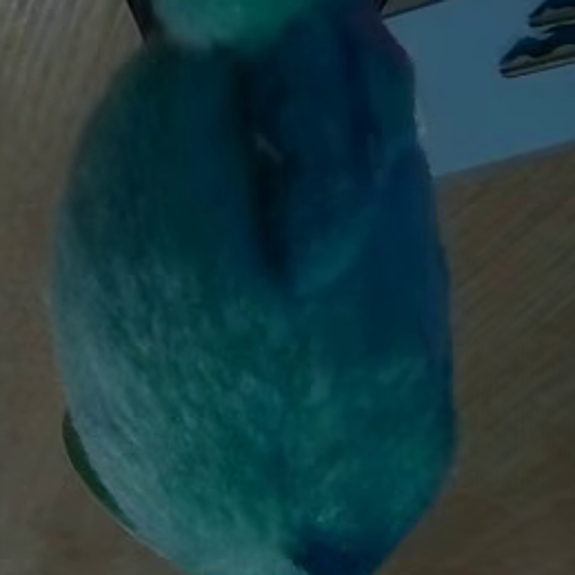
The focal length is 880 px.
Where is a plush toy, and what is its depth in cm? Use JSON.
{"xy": [258, 305], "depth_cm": 7.0}
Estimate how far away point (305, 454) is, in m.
0.076
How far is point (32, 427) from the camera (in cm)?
30.0
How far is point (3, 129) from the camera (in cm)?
19.4
